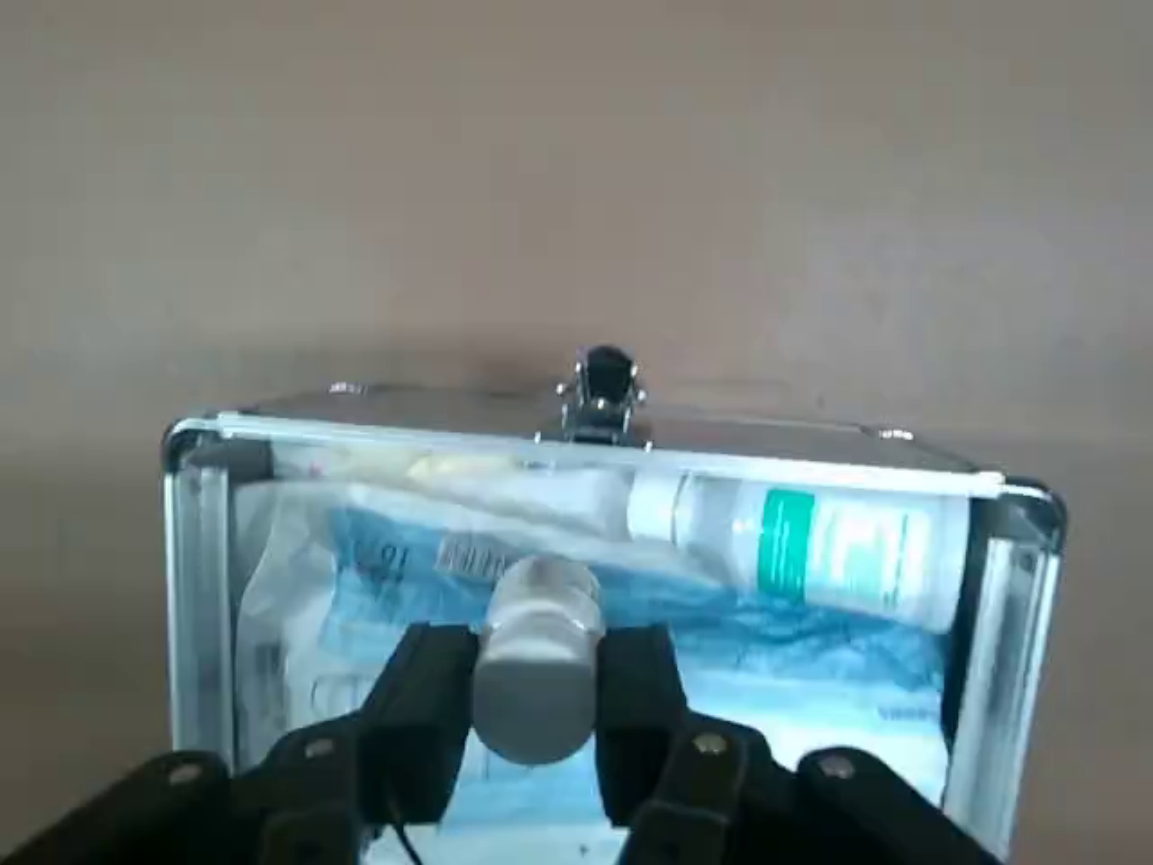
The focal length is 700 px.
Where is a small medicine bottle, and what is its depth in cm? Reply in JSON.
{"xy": [535, 631], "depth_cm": 13.0}
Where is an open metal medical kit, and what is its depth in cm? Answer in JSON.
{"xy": [193, 543], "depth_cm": 21.0}
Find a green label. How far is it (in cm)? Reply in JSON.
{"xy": [811, 543], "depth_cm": 20.3}
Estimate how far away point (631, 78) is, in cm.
28.8
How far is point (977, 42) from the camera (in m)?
0.274
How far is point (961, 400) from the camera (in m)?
0.293
